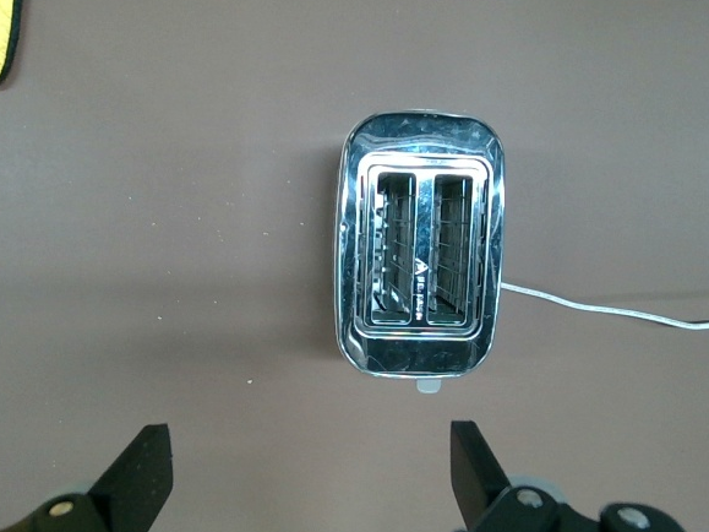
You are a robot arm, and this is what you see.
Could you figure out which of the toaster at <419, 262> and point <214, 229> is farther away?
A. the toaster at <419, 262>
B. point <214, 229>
B.
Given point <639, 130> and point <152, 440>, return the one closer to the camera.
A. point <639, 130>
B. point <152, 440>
B.
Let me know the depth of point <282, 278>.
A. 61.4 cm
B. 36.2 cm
A.
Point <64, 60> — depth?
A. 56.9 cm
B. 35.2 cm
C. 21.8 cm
A.
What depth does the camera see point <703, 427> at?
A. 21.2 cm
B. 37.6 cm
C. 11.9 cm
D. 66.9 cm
D.
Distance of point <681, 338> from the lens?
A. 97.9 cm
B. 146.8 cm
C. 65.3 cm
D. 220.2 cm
C.
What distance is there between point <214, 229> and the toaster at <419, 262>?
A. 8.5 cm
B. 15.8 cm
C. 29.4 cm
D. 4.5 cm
C.
